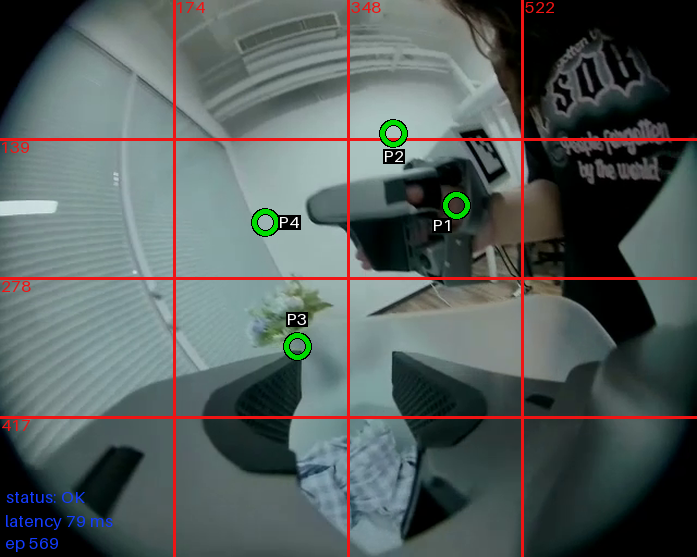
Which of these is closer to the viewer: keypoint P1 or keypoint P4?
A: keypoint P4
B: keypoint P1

B

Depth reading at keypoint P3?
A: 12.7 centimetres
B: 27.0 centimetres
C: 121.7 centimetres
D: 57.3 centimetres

B

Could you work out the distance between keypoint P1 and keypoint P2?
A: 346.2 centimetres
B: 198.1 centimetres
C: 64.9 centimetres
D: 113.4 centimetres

B

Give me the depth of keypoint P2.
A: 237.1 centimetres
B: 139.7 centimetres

B

